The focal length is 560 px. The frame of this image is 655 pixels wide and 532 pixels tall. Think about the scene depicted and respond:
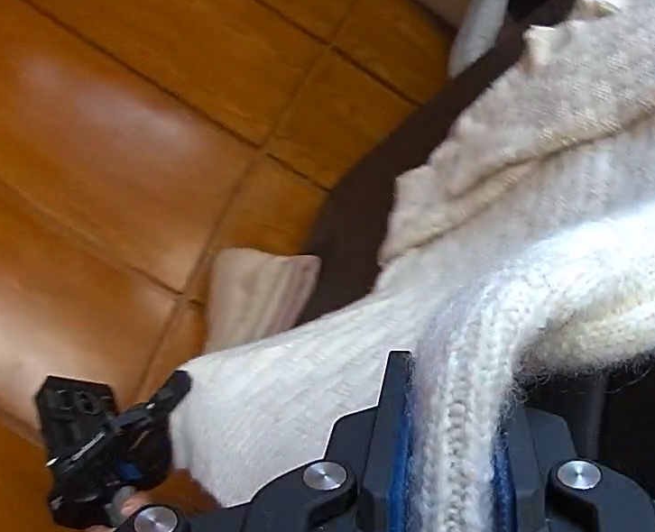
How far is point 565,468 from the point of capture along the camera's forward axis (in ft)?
0.242

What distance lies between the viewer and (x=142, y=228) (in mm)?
1112

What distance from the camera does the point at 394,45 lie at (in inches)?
60.73

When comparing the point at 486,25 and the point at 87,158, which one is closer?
the point at 486,25

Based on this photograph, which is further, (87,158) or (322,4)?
(322,4)

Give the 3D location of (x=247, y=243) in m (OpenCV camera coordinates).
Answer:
(-0.174, -0.048, 1.198)

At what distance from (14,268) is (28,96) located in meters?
0.381

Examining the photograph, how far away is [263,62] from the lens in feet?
4.387

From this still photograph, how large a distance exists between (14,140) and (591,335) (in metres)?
1.224

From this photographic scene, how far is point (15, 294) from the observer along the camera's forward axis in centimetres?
97.4

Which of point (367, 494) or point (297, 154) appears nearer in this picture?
point (367, 494)

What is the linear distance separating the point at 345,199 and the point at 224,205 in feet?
1.002

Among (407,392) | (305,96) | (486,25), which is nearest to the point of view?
(407,392)

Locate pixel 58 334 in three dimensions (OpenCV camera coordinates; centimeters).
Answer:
(-53.2, 14.0, 99.0)

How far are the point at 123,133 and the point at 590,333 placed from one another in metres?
1.197

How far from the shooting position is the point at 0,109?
1.037 metres

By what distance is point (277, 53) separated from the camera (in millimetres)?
1361

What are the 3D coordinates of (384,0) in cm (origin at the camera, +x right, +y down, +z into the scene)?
(15.3, -82.4, 158.2)

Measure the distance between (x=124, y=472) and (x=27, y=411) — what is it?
0.723 meters

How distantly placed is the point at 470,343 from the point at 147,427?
32.2 cm

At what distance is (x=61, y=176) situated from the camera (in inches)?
42.03

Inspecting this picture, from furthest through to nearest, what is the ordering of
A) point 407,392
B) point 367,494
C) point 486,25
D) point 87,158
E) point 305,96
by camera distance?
point 305,96
point 87,158
point 486,25
point 407,392
point 367,494

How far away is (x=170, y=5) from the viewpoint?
1.269m
